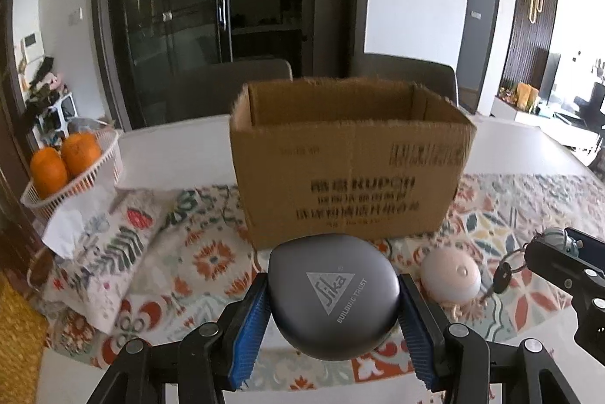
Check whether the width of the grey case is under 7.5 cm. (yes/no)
yes
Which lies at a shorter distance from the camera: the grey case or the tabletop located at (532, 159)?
the grey case
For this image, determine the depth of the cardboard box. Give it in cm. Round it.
23 cm
